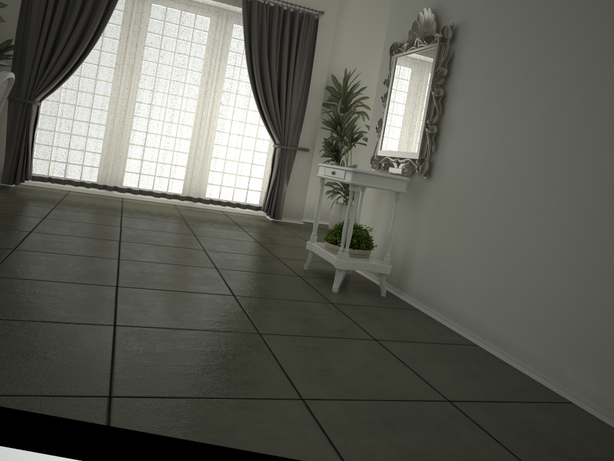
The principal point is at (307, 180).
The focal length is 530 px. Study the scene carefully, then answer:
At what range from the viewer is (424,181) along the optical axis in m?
3.54

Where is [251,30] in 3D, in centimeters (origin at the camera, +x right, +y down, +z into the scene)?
(-65, -176, 623)

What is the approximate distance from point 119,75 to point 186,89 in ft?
2.45

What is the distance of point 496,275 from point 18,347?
2.19 metres

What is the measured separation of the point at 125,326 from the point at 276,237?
3.18 metres

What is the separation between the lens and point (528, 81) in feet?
9.00

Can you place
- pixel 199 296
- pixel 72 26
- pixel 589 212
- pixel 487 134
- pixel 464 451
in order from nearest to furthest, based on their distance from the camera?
pixel 464 451 → pixel 589 212 → pixel 199 296 → pixel 487 134 → pixel 72 26

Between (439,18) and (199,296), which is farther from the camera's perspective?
(439,18)

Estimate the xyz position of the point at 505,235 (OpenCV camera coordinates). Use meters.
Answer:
(1.02, 0.29, 2.74)

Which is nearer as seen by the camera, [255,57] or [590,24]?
[590,24]

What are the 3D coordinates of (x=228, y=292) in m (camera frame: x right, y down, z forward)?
(-0.44, 0.63, 2.97)

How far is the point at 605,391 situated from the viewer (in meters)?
2.08

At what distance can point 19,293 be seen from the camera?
2.36 metres

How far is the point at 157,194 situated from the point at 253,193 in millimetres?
1154

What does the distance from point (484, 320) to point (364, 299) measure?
2.59 ft

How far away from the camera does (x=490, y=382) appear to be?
225 cm

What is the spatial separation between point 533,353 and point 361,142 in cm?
513

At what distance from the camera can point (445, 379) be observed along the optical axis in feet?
7.21

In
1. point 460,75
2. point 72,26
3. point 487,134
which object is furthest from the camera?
point 72,26

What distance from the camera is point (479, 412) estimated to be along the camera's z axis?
192 cm

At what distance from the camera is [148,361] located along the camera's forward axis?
1873mm

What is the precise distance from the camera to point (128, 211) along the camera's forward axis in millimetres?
5357

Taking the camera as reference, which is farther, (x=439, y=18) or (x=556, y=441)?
(x=439, y=18)
